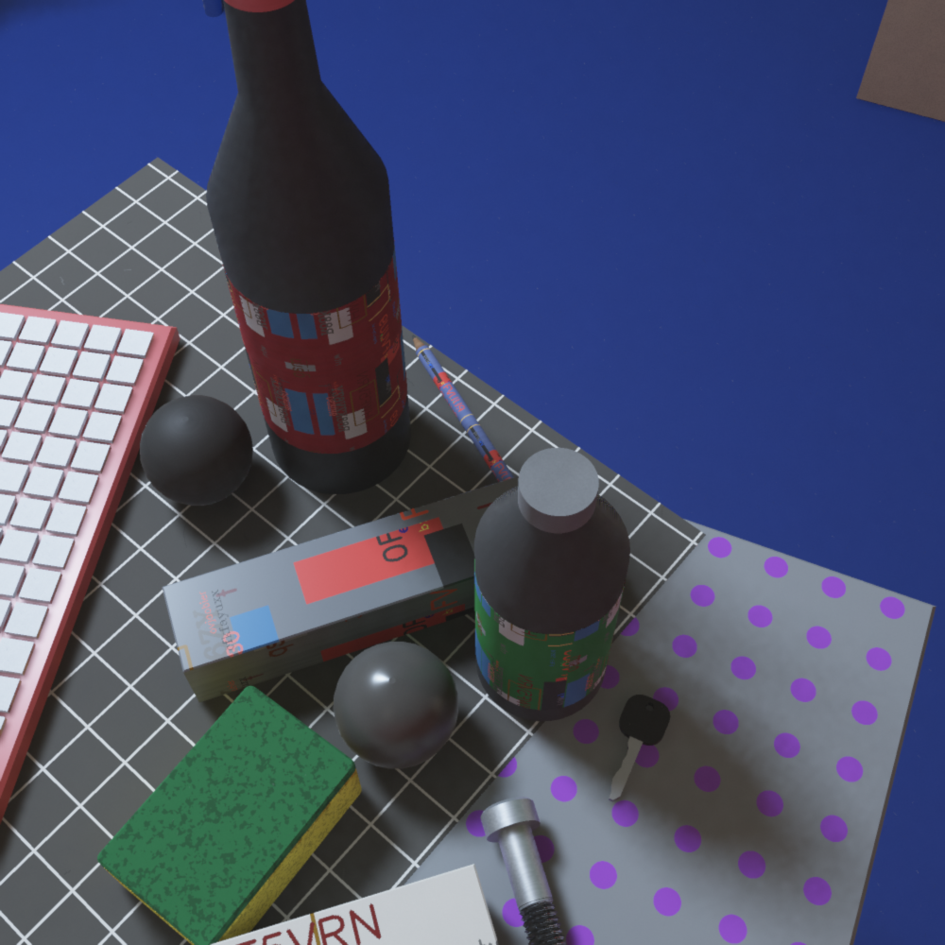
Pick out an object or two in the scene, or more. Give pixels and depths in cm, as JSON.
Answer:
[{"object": "pen", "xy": [462, 411], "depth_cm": 66.9}, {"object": "box", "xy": [328, 594], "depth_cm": 57.8}]

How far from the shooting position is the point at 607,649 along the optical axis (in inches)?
21.69

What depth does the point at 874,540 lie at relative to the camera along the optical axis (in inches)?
55.17

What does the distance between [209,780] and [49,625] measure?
0.415 feet

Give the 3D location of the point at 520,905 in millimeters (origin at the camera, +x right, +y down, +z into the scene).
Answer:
(20, 185, 525)

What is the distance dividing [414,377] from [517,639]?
223mm

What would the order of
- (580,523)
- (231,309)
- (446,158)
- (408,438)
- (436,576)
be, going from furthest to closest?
(446,158) → (231,309) → (408,438) → (436,576) → (580,523)

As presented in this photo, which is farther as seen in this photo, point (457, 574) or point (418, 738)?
point (457, 574)

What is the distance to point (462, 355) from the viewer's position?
1.544 metres

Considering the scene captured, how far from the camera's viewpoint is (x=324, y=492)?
0.651 m

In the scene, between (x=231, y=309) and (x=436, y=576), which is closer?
(x=436, y=576)

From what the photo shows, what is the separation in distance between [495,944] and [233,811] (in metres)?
0.124

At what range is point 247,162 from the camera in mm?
476

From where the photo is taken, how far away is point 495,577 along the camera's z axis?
0.490 metres

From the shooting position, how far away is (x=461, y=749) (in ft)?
1.895

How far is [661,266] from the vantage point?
1618mm

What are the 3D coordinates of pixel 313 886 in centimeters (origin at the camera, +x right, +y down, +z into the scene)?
(-7.0, 18.3, 54.5)

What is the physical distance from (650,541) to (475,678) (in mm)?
117
